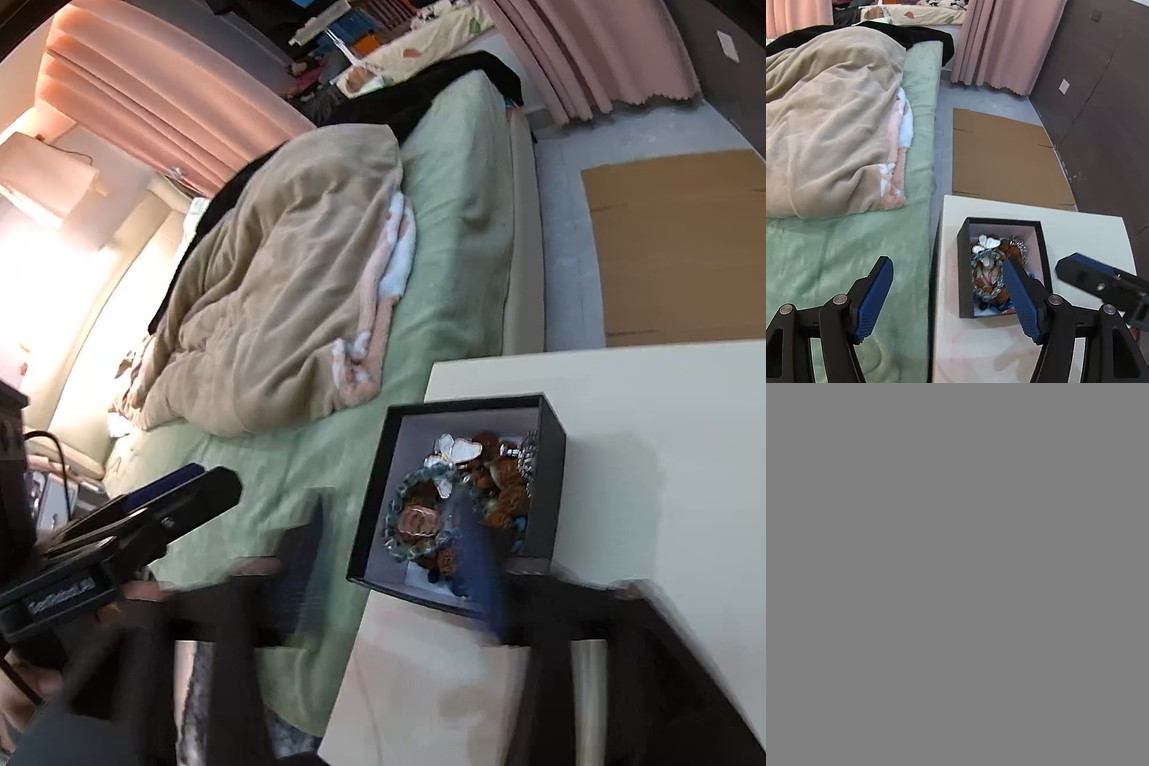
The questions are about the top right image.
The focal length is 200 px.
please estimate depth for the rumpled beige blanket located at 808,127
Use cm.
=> 26.4 centimetres
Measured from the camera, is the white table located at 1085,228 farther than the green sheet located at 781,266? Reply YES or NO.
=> YES
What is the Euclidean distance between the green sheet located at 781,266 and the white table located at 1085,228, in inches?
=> 20.8 inches
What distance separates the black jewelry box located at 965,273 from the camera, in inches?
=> 8.4 inches
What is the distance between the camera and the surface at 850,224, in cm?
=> 25.7 centimetres
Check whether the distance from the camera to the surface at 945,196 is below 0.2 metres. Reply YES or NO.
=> NO
